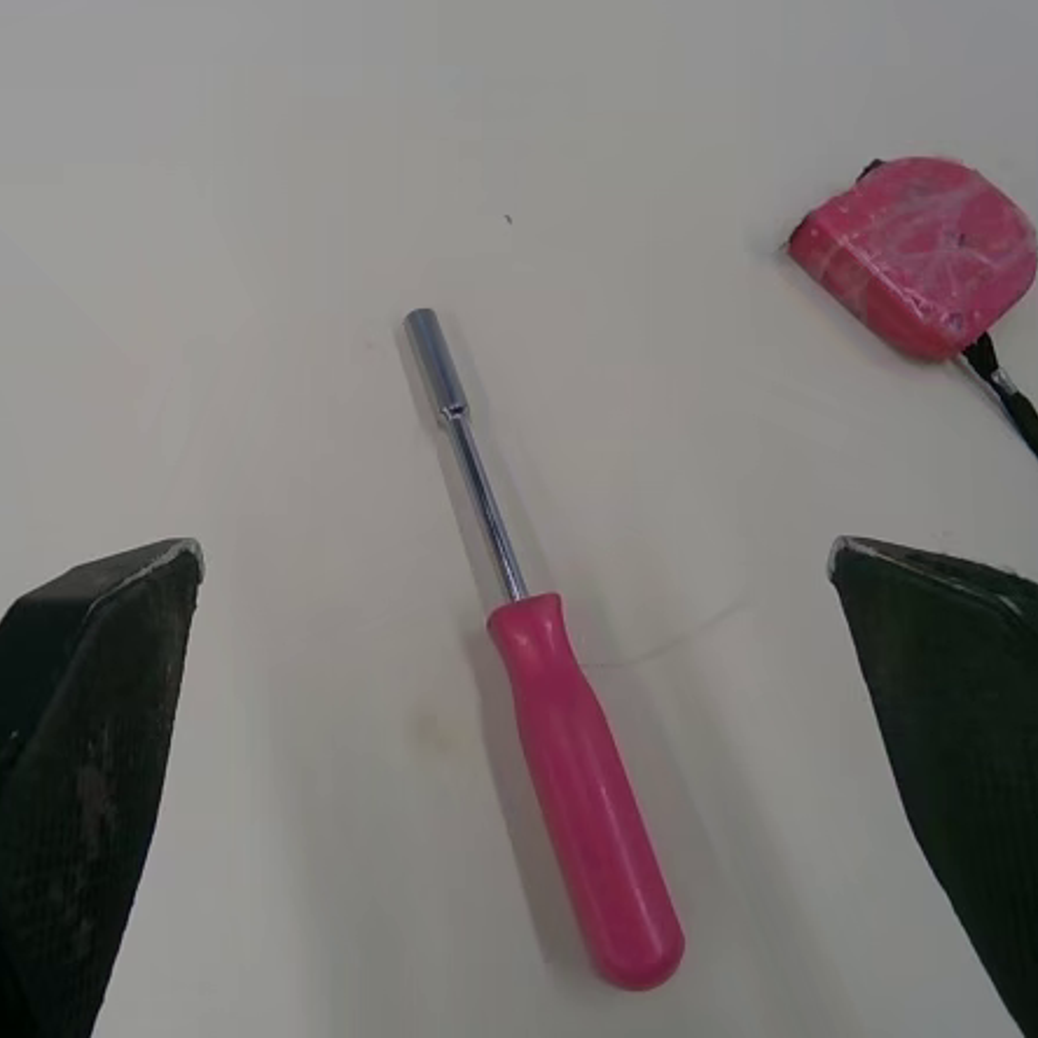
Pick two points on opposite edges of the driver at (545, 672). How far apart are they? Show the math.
Physical size ≈ 17.8 cm
Opposite edges: (424, 309), (650, 988)
Size in the image = √((650 − 424)² + (988 − 309)²) = 716 px
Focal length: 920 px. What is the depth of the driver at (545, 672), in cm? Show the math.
Depth = focal length × physical size ÷ size in the image = 920 × 17.8 ÷ 716 = 22.9 cm
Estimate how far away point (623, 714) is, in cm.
23.0
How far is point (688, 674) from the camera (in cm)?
23.4
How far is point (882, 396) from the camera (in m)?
0.267
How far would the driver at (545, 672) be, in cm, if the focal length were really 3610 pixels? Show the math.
Depth = focal length × physical size ÷ size in the image = 3610 × 17.8 ÷ 716 = 89.7 cm
